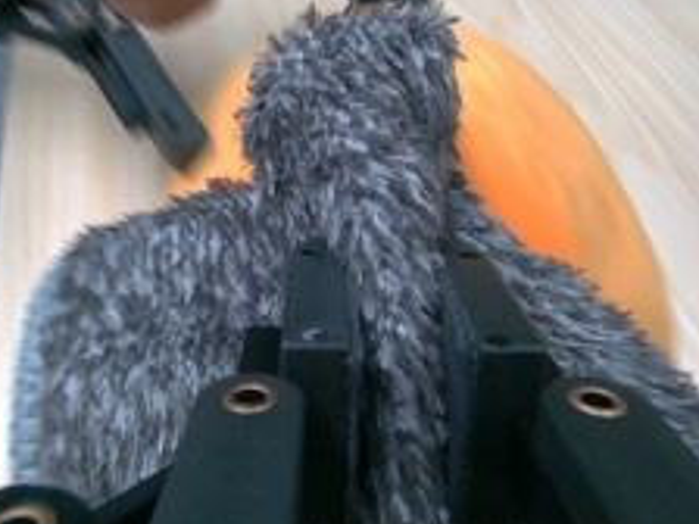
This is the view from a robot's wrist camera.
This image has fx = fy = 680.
### please estimate depth for point <98, 282>
I need it in centimeters.
9.9 cm.

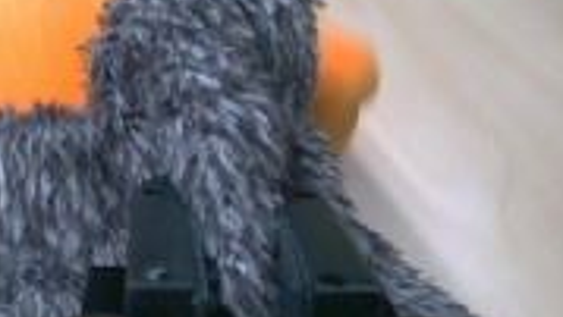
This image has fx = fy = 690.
### please estimate depth for point <507, 205>
I need it in centimeters.
21.4 cm.

